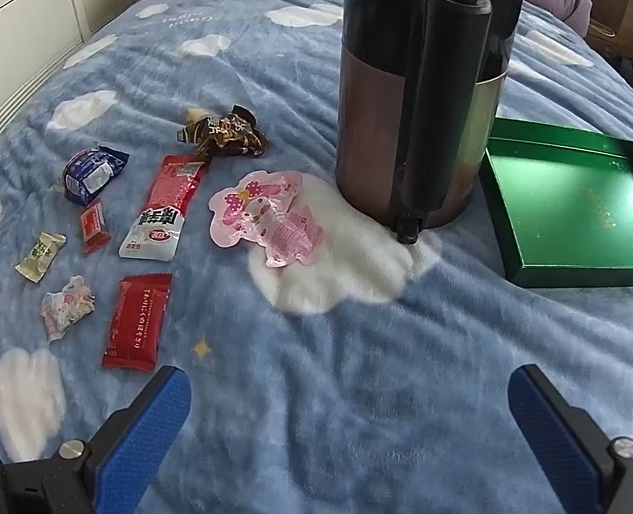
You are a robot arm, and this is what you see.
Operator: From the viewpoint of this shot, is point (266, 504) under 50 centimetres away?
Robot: Yes.
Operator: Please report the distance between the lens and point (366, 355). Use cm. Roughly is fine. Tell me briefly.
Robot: Along the camera's viewing axis, point (366, 355) is 27 centimetres out.
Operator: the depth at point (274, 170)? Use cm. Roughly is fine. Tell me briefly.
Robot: The camera sees point (274, 170) at a depth of 38 centimetres.
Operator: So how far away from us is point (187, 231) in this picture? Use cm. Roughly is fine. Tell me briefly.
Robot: Point (187, 231) sits 34 centimetres from the camera.
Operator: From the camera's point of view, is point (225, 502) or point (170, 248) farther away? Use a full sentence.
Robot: Between point (170, 248) and point (225, 502), the more distant from the lens is point (170, 248).
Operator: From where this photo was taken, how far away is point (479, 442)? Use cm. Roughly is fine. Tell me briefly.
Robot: The camera's distance to point (479, 442) comes out to 22 centimetres.
